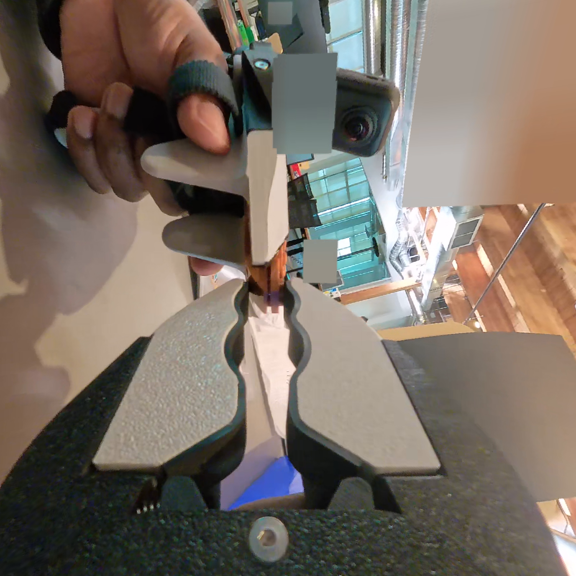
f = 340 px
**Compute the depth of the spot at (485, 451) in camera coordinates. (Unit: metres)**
Approx. 0.068 m.

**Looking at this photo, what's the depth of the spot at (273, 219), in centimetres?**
Approx. 13.3 cm.

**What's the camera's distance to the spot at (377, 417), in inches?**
Approx. 2.9 in.

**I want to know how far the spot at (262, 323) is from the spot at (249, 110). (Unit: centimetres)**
Approx. 38.7 cm.

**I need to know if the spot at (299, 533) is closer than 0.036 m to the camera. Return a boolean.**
False

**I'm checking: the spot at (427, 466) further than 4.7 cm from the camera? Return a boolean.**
True

